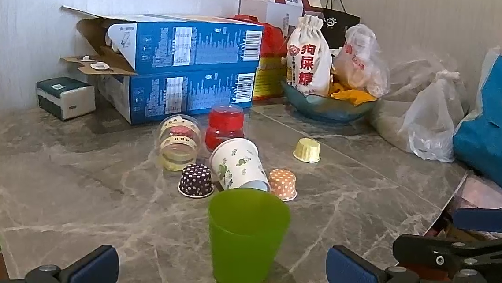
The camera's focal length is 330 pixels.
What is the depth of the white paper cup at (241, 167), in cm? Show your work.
Physical size ≈ 6.6 cm
Edge pixels: (214, 177), (261, 161)
Size in pixels = sqrt((261 - 214)^2 + (177 - 161)^2) = 50 px
Distance = focal length * physical size / size in pixels = 330 * 6.6 / 50 = 43.6 cm
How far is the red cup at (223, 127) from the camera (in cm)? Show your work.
Physical size ≈ 6.0 cm
Edge pixels: (207, 128), (243, 127)
Size in pixels = sqrt((243 - 207)^2 + (128 - 127)^2) = 36 px
Distance = focal length * physical size / size in pixels = 330 * 6.0 / 36 = 55.0 cm
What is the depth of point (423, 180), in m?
0.537
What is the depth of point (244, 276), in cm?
29.5
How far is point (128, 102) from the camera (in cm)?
60.5
